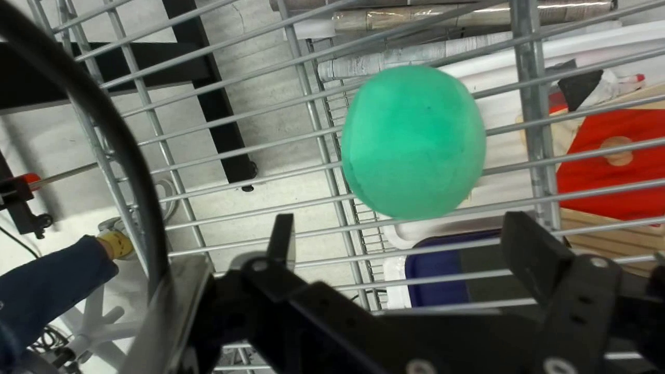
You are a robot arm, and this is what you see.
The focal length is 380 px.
As for the spot at (447, 174) and the spot at (475, 322), the farther away is the spot at (447, 174).
The estimated distance from the ball located at (414, 143) to the spot at (396, 154) is 0.3 inches.
The ball located at (414, 143) appears at a camera distance of 6.1 inches.
The distance from the camera to the spot at (51, 141) is 47.1 inches.
Checking the spot at (109, 290) against the spot at (396, 154), the farther from the camera turns out to be the spot at (109, 290).
Between the spot at (51, 141) and the spot at (109, 290), the distance is 20.8 inches.
The camera sees the spot at (248, 163) at a depth of 37.8 inches.
In camera coordinates, the spot at (171, 40) has a depth of 38.3 inches.
